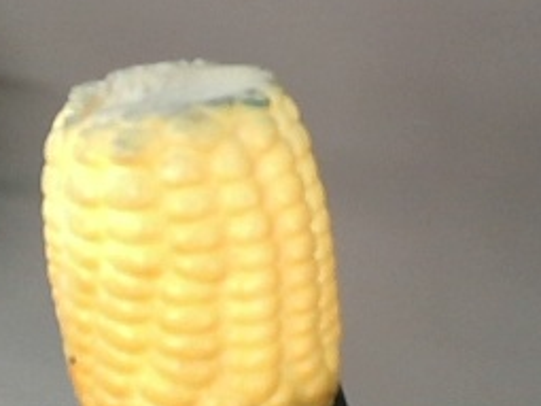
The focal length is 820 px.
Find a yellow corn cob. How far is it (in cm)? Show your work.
Pixel: (185, 222)
Edges: (66, 351), (338, 320)
Span in the image = √((338 − 66)² + (351 − 320)²) = 274 px
Actual span ≈ 4.2 cm
Distance from the camera = focal length × actual span / span in the image = 820 × 4.2 / 274 = 12.6 cm
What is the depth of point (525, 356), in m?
0.471
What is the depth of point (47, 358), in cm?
51.0
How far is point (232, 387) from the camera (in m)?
0.119
